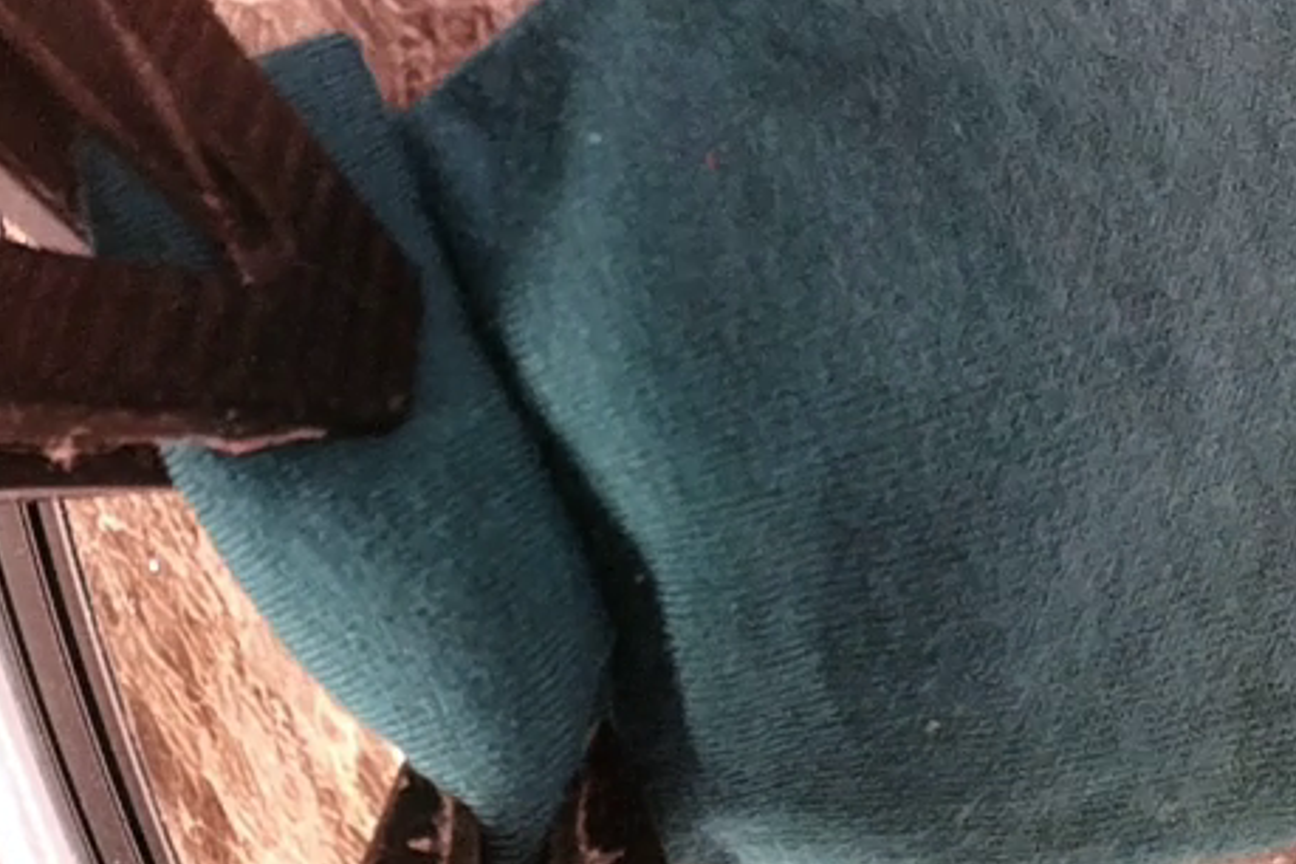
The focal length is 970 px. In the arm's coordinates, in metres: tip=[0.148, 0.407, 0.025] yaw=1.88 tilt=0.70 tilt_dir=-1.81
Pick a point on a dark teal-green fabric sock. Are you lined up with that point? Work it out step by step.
Dark teal-green fabric sock: at (924, 249)
Going straight down, the gripper lands at: (518, 781)
Error right in the picture ≈ 0.026 m
Error up in the picture ≈ 0.046 m
Picture right, in the arm's axes = (cos(yaw), sin(yaw)) = (cos(1.88), sin(1.88)) = (-0.304, 0.953)
Picture up, in the arm's axes = (-sin(yaw), cos(yaw)) = (-0.953, -0.304)
Move = error right * picture right + error up * picture up = 0.026 * (-0.304, 0.953) + 0.046 * (-0.953, -0.304) = (-0.052, 0.011) m
New position = tip + move = (0.148, 0.407) + (-0.052, 0.011) = (0.096, 0.418) m
Length of the move = sqrt((-0.052)^2 + 0.011^2) = 0.053 m
Lined up (within 0.02 m)? 0.053 >= 0.02, so no
